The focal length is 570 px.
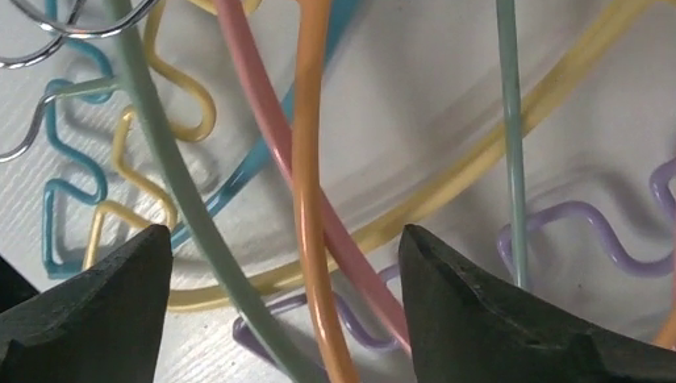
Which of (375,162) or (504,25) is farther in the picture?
(375,162)

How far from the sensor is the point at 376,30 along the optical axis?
174mm

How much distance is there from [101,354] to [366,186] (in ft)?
0.41

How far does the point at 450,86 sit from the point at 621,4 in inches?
1.95

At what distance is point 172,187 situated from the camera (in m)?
0.19

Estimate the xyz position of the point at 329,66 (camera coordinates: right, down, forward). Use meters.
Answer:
(-0.003, -0.041, 0.184)

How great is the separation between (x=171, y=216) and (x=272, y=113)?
0.268 ft

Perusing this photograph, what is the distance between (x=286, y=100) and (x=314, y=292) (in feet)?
0.21

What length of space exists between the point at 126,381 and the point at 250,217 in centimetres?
11.9

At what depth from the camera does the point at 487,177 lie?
187 millimetres

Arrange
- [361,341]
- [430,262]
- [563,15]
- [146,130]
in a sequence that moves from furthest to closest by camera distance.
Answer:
[361,341], [146,130], [563,15], [430,262]

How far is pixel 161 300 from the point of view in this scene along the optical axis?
5.18 inches

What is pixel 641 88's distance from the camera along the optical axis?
16.3cm

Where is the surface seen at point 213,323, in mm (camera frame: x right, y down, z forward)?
(-57, 60, 256)

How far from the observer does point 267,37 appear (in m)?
0.18

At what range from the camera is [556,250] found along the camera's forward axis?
0.19m

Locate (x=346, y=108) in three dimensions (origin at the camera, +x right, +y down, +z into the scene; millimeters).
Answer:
(2, -28, 189)

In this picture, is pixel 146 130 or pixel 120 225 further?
pixel 120 225

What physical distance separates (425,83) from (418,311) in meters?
0.08

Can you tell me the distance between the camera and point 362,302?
0.737 ft

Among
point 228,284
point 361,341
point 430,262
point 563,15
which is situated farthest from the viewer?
point 361,341

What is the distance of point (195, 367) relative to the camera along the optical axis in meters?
0.28
